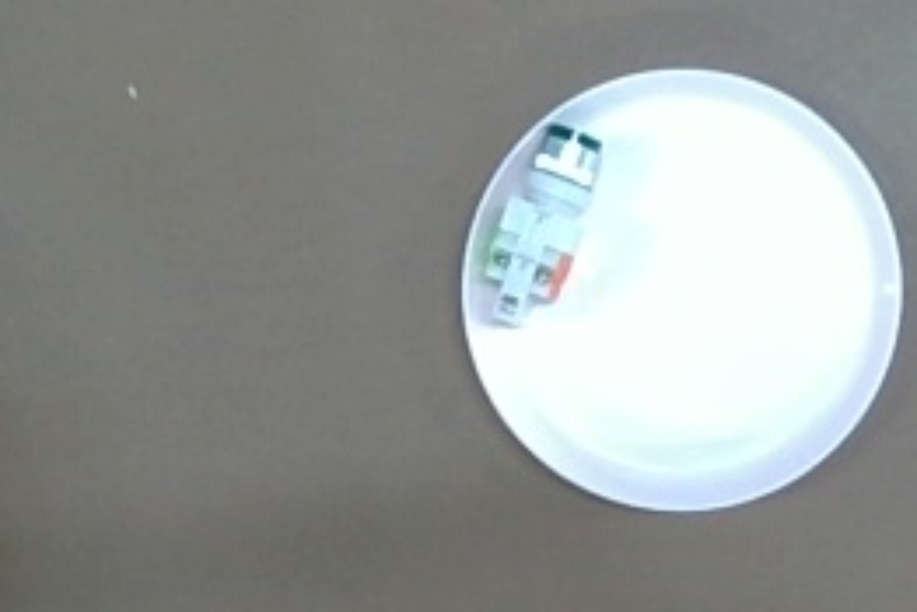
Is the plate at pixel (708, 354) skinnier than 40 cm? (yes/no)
yes
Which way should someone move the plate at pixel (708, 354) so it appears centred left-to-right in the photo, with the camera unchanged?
left
